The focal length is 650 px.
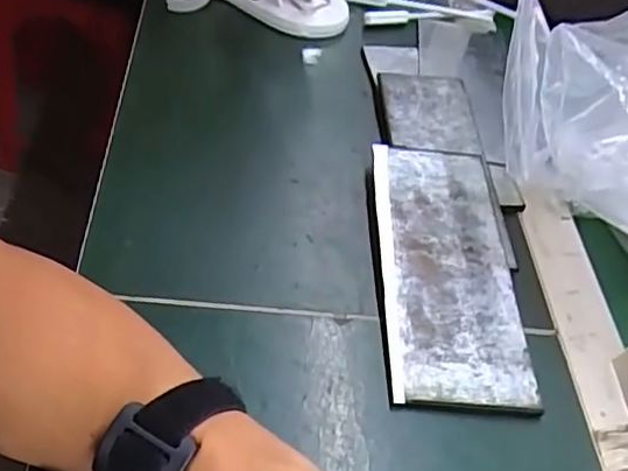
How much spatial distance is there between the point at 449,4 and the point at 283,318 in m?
0.45

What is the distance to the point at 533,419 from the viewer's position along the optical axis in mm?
370

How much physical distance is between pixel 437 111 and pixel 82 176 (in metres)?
1.02

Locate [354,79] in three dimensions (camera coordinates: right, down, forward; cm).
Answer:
(3.5, -13.7, 59.5)

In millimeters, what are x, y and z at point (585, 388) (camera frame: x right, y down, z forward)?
(157, 90, 392)

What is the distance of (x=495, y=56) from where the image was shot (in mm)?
627

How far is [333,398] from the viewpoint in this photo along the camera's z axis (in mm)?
359

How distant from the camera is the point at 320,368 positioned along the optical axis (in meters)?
0.37

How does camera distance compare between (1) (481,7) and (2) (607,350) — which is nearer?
(2) (607,350)

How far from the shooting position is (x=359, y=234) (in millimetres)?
455

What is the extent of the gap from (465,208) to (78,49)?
0.90 m

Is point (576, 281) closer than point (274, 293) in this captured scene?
No

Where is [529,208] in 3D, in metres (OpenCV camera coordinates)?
(0.158, -0.019, 0.504)

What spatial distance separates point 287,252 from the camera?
0.43 meters

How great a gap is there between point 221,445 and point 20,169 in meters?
1.34

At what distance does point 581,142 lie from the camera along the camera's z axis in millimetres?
419

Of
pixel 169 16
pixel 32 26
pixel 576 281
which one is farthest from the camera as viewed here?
pixel 32 26

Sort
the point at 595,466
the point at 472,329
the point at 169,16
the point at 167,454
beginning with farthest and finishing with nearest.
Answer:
the point at 169,16 → the point at 472,329 → the point at 595,466 → the point at 167,454

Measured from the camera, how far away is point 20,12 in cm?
115.7

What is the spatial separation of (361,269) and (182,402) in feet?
0.63

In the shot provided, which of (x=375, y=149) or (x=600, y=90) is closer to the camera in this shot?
(x=600, y=90)

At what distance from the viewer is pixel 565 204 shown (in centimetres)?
50.3

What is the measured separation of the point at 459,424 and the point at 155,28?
444 millimetres
